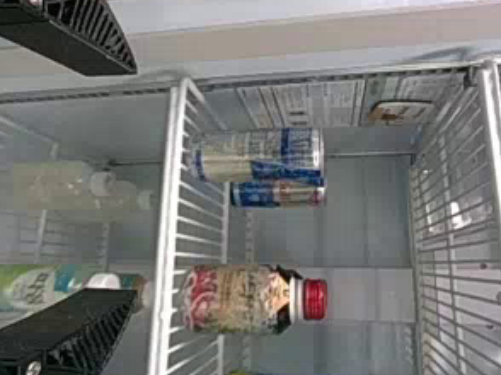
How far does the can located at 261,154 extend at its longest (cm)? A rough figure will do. That's around 13 centimetres.
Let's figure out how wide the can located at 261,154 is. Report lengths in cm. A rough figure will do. Best guess: 5 centimetres.
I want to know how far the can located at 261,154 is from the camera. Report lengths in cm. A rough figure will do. 35 centimetres from the camera.
